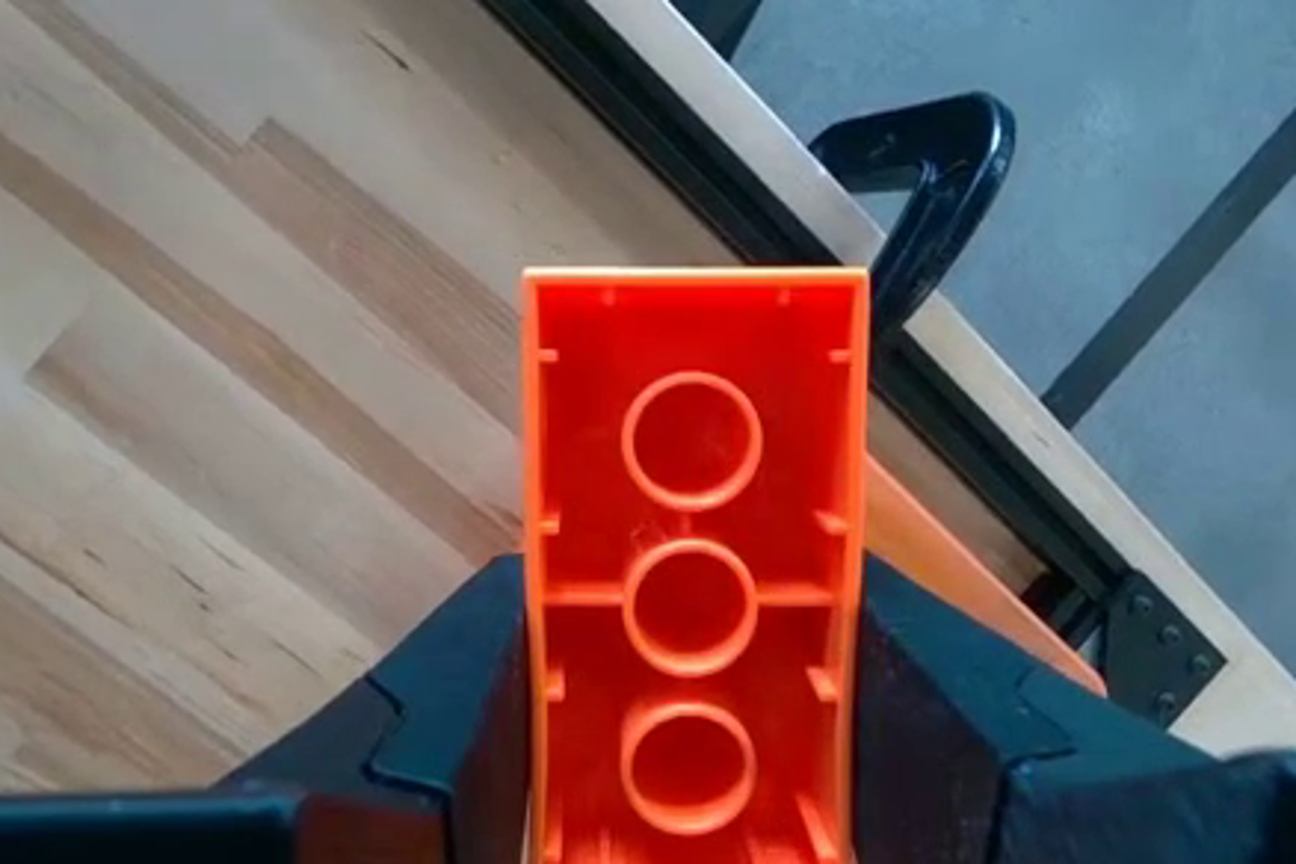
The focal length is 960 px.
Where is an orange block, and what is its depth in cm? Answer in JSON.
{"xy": [690, 605], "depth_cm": 9.1}
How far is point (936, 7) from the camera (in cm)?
123.9
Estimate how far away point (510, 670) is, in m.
0.08
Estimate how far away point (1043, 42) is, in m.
1.28
